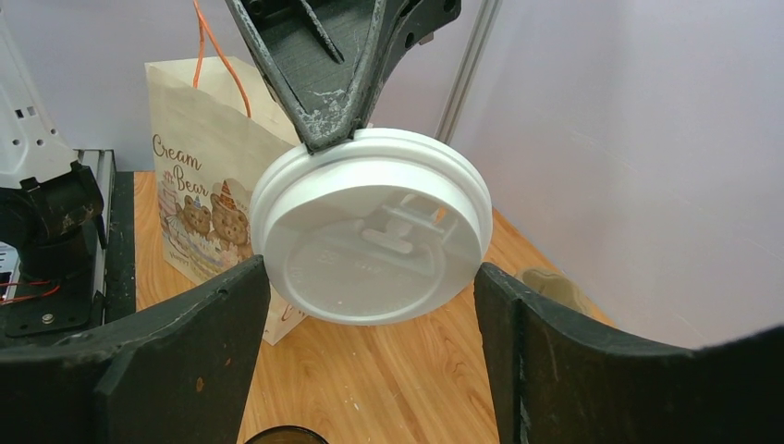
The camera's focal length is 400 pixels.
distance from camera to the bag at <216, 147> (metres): 0.392
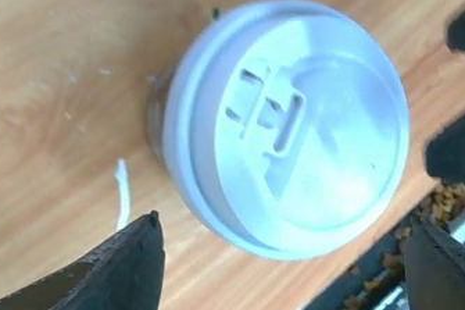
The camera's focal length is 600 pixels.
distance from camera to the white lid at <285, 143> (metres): 0.192
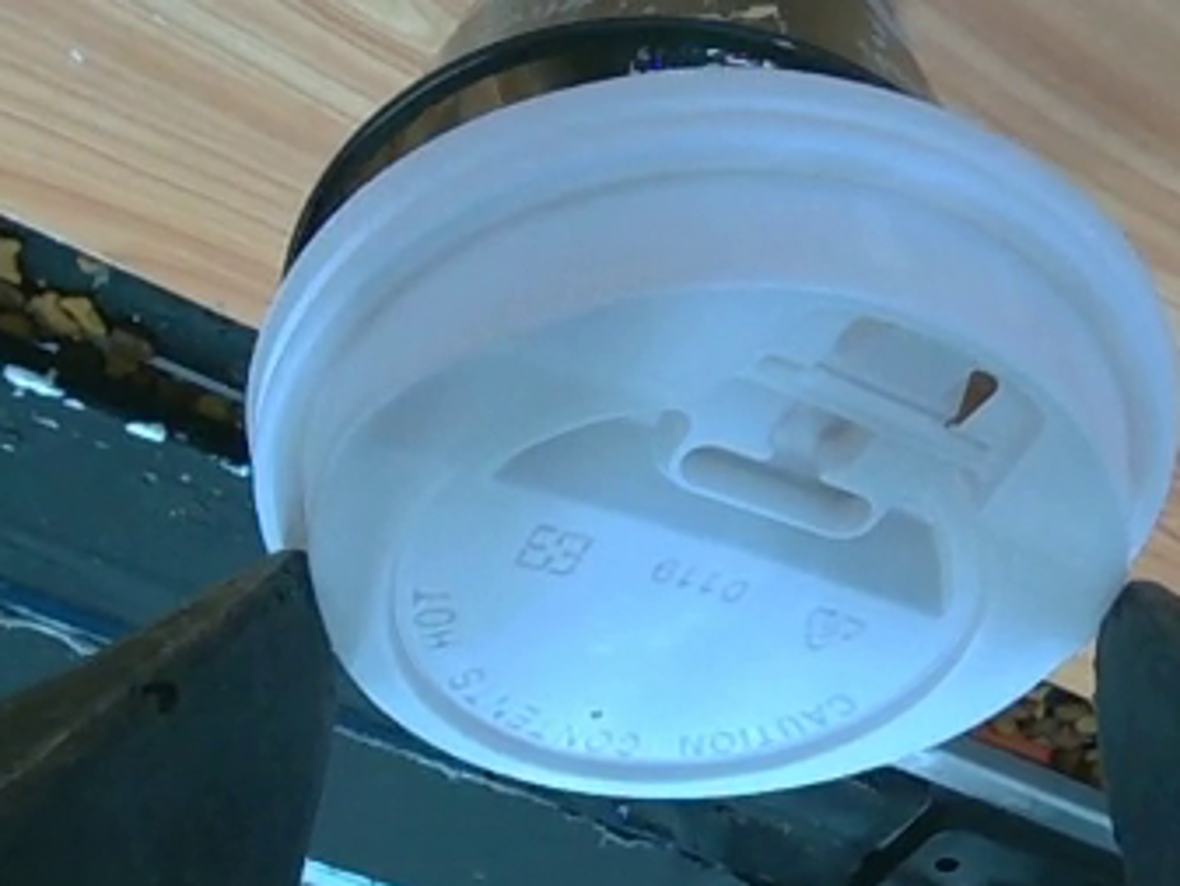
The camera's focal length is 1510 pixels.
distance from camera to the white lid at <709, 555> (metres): 0.135
